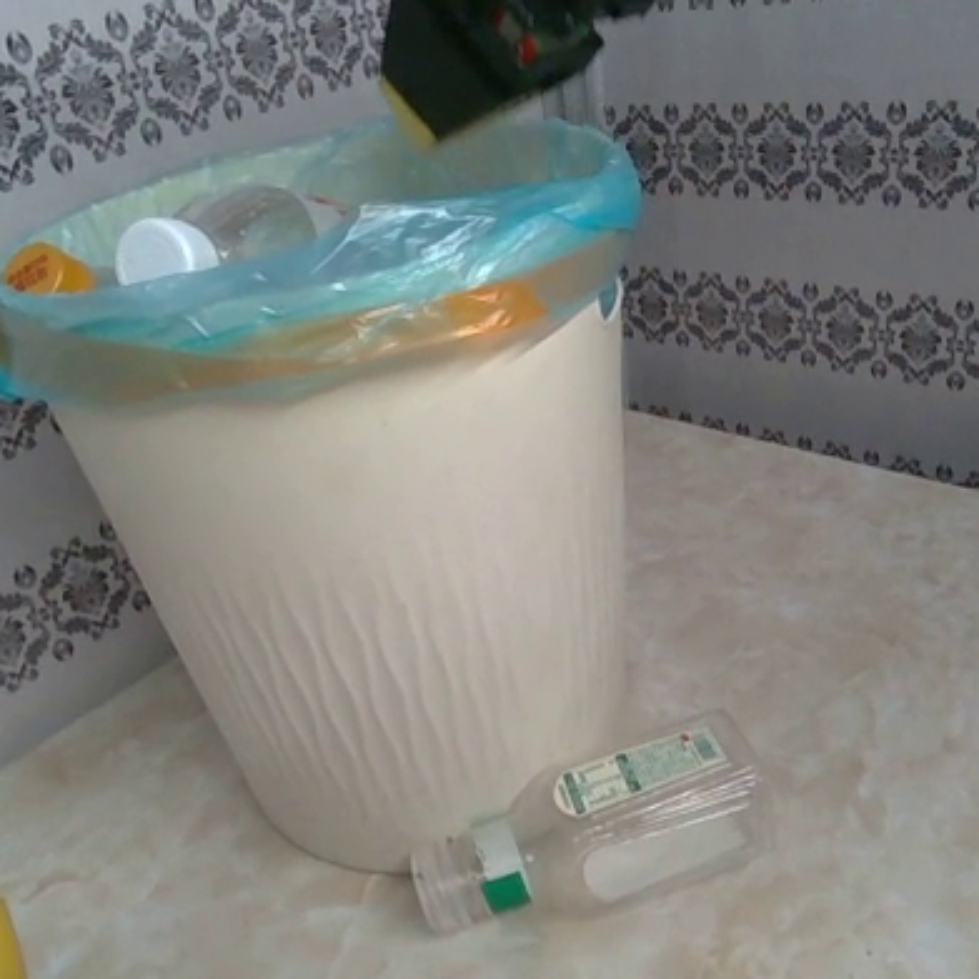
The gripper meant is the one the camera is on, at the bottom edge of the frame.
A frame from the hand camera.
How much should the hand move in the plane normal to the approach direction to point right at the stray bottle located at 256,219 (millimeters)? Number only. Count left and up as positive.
(+100, +33)
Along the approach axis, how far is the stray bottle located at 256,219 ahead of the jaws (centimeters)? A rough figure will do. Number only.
34
